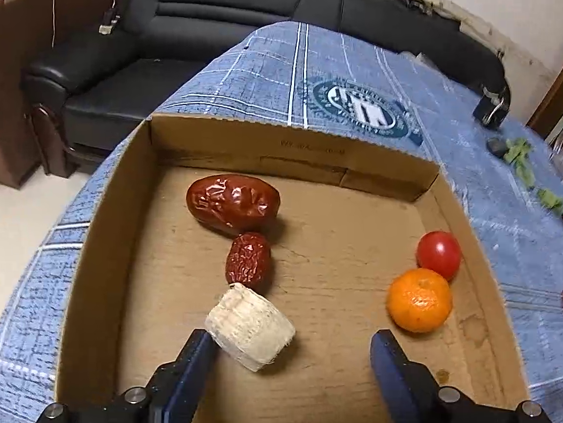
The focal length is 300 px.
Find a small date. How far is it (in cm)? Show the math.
Location: (248, 258)
Opposite edges: (228, 254), (272, 268)
Size in the image = √((272 - 228)² + (268 - 254)²) = 46 px
Real size ≈ 2.1 cm
Distance from the camera = focal length · real size / size in the image = 300 · 2.1 / 46 = 13.7 cm
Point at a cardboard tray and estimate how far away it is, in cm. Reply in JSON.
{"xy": [108, 239], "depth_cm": 11.6}
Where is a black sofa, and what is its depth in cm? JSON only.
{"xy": [206, 34], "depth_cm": 94.2}
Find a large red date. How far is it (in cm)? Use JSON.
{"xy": [233, 205], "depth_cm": 14.1}
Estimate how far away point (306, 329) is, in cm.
14.1
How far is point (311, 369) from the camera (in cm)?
13.0
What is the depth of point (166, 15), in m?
0.912
